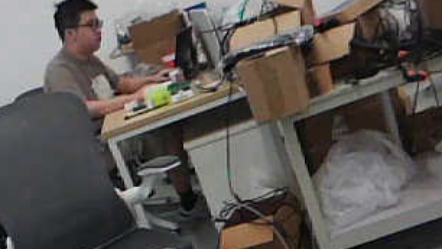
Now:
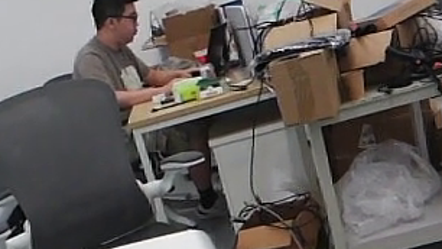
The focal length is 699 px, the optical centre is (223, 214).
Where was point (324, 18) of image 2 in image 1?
[287, 15]
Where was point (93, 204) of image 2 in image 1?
[73, 216]
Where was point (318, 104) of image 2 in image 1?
[288, 101]
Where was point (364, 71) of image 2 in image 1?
[330, 65]
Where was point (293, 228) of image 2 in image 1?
[275, 223]
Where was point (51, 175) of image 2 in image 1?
[29, 191]
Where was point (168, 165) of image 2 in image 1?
[145, 171]
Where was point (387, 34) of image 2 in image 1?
[350, 27]
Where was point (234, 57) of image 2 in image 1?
[202, 59]
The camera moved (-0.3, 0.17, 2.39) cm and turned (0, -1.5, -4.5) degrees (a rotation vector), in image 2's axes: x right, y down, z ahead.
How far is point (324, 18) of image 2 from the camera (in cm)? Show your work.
Same point in image 1: (287, 15)
Lens distortion: small
Without the rotation = (287, 15) rotated by (0, 1.5, 4.5) degrees = (321, 21)
Shift in x = 321 − 324 = -3 px, too small to triangulate
Depth ≈ 310.7 cm
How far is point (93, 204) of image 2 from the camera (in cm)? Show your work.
Same point in image 1: (73, 216)
Lens distortion: small
Without the rotation = (73, 216) rotated by (0, 1.5, 4.5) degrees = (92, 205)
Shift in x = 92 − 93 = -1 px, too small to triangulate
Depth ≈ 257.9 cm
